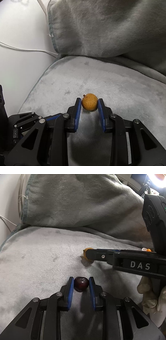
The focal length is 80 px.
Need depth of the round speckled orange-brown fruit at (x=89, y=103) from the camera.
122 mm
How much farther from the viewer is pixel (x=109, y=73) than pixel (x=85, y=119)?
32 mm
Estimate depth: pixel (x=29, y=39).
189 mm
From the camera, how far is pixel (x=55, y=66)?
257 mm
How far away from the viewer does pixel (x=28, y=48) sit?
199 mm
camera to pixel (x=101, y=140) distance pls
98 mm
Is distance camera to pixel (x=130, y=35) smaller than 60 mm?
no
Estimate, in the real 3D scene, the distance from the round speckled orange-brown fruit at (x=89, y=103) to pixel (x=85, y=119).
32 mm
